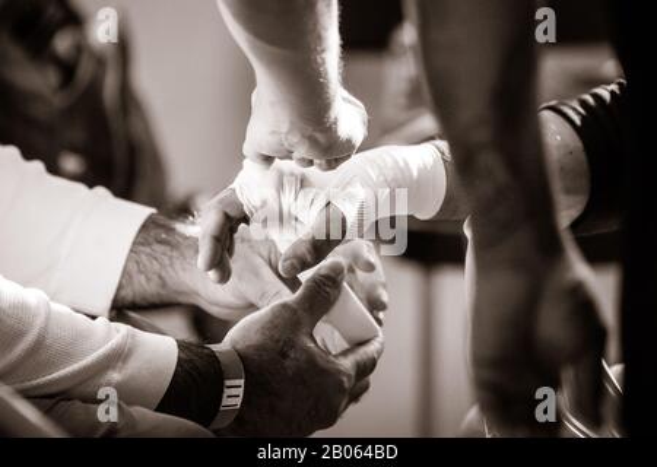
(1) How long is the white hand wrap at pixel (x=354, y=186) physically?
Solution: I make the white hand wrap at pixel (x=354, y=186) about 18.6 centimetres.
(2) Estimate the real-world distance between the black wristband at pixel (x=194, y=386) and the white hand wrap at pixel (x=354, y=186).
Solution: ~22.7 centimetres
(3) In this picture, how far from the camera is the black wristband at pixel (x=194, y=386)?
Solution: Looks like 137.5 centimetres.
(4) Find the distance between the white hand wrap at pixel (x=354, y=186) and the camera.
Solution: The depth is 135.5 centimetres.
